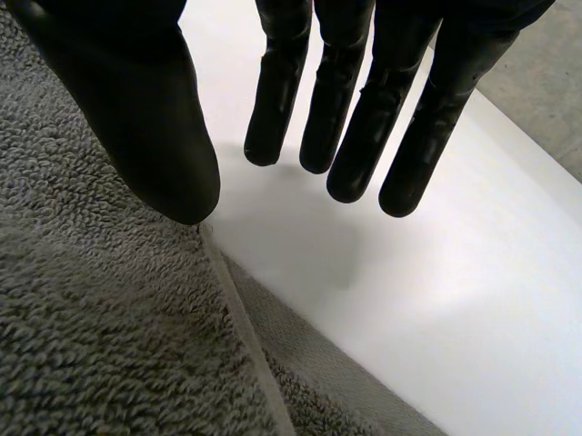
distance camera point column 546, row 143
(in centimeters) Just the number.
51.6
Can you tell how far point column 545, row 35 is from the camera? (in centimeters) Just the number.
51.2
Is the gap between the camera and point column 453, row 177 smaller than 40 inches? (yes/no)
Yes
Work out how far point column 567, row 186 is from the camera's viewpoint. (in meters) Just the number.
0.469
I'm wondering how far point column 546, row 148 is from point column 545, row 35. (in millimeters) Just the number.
162
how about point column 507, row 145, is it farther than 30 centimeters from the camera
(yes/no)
Yes
